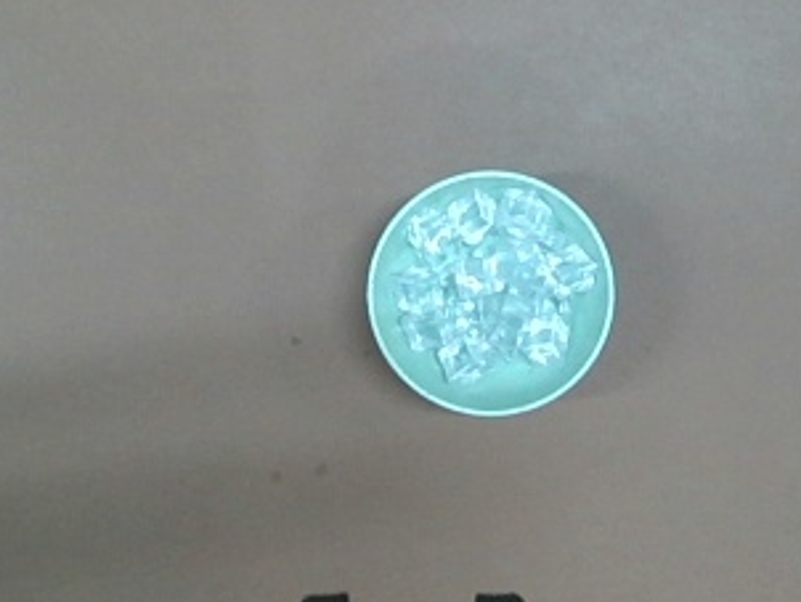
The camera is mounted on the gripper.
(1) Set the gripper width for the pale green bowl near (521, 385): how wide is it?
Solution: Looks like 5.4 in.
